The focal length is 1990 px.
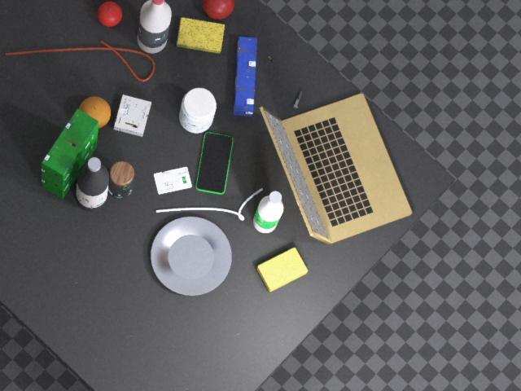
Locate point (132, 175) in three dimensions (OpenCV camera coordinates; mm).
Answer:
(-310, -48, 4811)

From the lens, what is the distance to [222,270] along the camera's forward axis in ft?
16.058

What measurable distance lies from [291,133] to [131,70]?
434 millimetres

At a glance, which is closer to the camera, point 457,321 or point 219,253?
point 219,253

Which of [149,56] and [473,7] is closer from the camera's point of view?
[149,56]

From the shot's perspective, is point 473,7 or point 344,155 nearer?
point 344,155

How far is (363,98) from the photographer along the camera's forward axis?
5.050 metres

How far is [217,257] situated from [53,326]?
0.436 m

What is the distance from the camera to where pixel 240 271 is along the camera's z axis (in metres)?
4.911

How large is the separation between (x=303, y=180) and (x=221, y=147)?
0.733 ft

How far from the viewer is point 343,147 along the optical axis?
5.010 metres

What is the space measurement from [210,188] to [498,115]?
1320mm

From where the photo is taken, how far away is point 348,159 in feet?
16.413

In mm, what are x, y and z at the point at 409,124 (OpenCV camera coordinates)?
(441, -211, 5911)

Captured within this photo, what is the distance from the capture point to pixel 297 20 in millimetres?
5959

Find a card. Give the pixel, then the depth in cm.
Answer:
(172, 180), 495.3 cm

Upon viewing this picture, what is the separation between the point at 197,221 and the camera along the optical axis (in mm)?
4919

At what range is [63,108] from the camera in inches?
195.77

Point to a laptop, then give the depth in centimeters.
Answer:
(339,169), 499.3 centimeters
